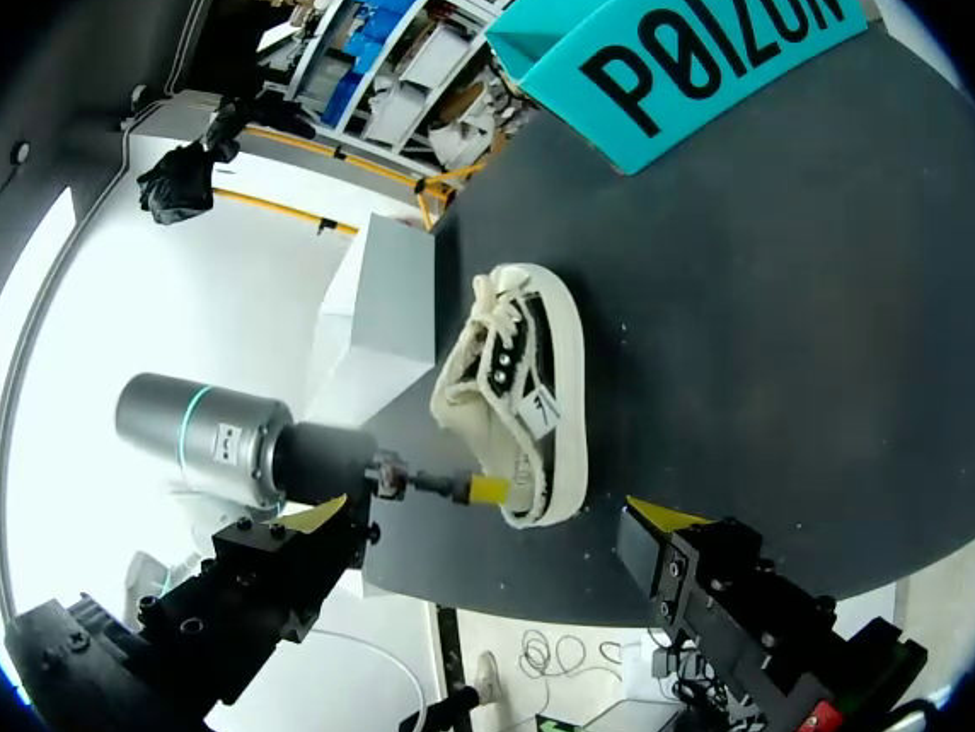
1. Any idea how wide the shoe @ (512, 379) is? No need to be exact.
around 14 cm
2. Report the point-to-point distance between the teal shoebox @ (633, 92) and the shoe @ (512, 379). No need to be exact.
around 28 cm
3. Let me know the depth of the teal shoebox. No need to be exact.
around 22 cm
